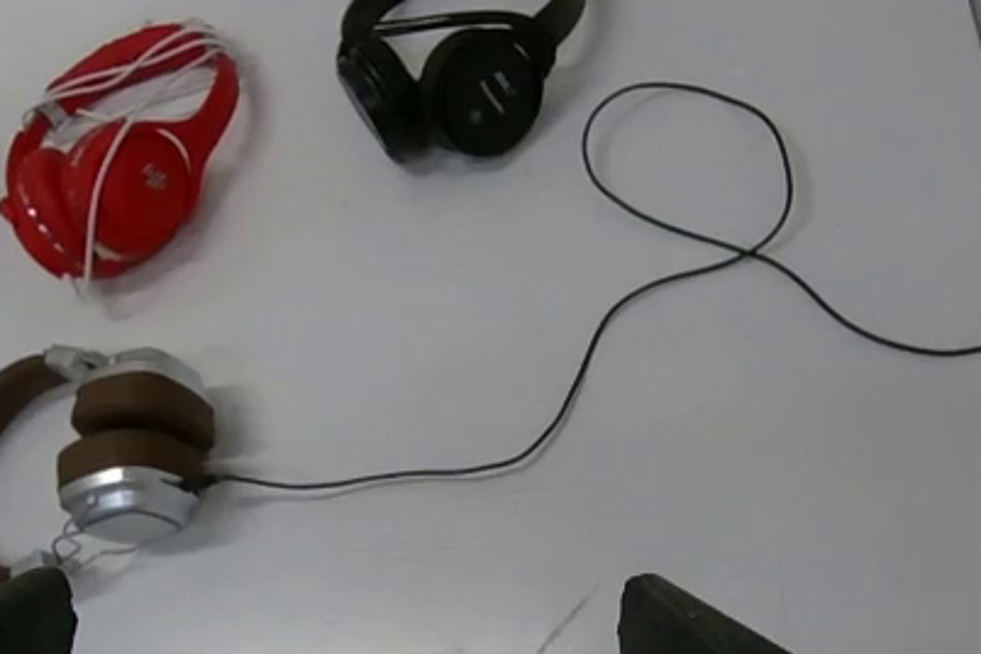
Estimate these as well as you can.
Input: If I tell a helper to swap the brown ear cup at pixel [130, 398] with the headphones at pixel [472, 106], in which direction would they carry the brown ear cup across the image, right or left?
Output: Right
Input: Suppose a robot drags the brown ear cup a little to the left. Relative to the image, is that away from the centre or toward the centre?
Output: Away from the centre
